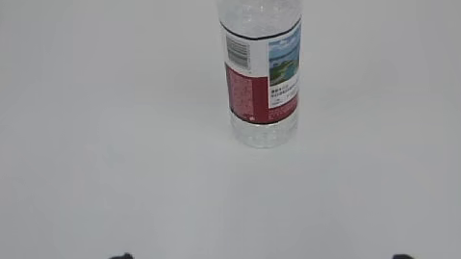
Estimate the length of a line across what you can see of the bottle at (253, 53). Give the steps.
Physical span ≈ 5.8 cm
Opposite edges: (224, 53), (300, 53)
Span in the image = 300 − 224 = 76 px
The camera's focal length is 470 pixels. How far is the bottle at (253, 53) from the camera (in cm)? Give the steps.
Distance = focal length × physical span / span in the image = 470 × 5.8 / 76 = 35.9 cm
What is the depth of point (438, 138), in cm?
43.4
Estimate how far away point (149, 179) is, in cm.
41.2
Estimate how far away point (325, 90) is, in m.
0.475
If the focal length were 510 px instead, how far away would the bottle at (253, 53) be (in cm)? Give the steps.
Distance = focal length × physical span / span in the image = 510 × 5.8 / 76 = 38.9 cm
